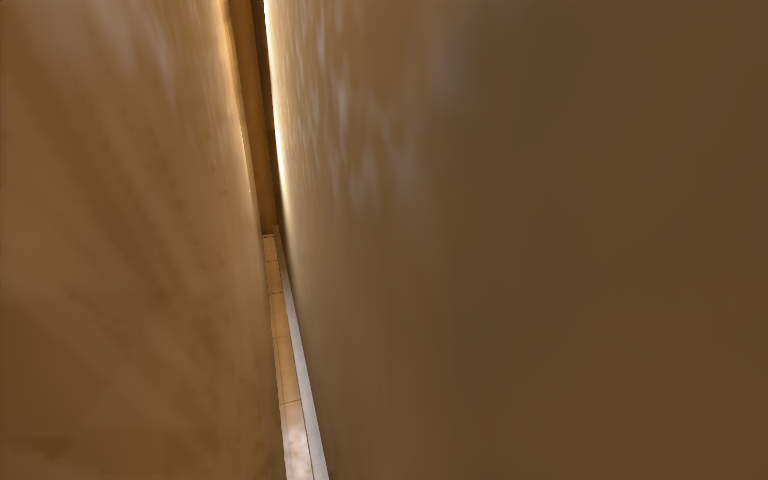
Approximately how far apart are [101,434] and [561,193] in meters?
0.13

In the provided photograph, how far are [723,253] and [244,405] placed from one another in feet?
1.34

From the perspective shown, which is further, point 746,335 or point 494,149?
point 494,149

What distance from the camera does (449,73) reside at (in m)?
0.15

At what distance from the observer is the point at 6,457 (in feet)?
0.20

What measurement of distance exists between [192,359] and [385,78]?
18.4 centimetres

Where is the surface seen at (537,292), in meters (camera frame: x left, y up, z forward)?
(-0.047, -0.016, 0.116)

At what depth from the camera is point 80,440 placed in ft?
0.27

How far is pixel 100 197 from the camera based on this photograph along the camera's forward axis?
111mm

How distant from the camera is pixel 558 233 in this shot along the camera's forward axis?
0.344ft

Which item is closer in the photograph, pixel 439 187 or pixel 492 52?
pixel 492 52

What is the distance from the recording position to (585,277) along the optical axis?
0.10m

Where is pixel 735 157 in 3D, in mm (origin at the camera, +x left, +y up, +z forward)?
(-58, 14, 64)

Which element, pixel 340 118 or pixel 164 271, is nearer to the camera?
pixel 164 271

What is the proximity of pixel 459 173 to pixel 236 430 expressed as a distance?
0.28 m

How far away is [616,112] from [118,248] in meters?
0.14

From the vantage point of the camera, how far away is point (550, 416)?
0.388ft

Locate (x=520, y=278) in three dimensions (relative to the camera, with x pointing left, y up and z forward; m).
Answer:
(-0.044, -0.012, 0.124)

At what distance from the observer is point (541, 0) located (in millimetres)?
100

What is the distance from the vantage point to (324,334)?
2.347 feet

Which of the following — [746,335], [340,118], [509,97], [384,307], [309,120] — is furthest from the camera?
[309,120]

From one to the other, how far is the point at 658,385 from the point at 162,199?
194 mm

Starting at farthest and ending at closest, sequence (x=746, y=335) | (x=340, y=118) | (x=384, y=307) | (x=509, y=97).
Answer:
(x=340, y=118) > (x=384, y=307) > (x=509, y=97) > (x=746, y=335)
